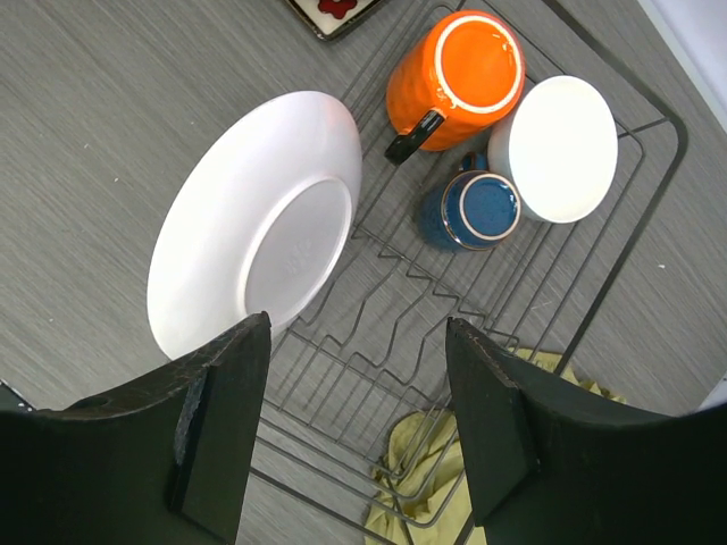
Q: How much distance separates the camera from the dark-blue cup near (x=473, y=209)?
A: 32.8 centimeters
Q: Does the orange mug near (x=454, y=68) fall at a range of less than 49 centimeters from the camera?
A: Yes
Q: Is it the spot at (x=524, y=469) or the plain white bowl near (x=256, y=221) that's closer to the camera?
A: The spot at (x=524, y=469)
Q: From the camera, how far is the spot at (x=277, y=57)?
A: 39.3 centimeters
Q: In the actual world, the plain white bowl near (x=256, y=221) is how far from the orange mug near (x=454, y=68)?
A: 18.7 centimeters
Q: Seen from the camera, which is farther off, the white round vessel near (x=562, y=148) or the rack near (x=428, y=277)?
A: The rack
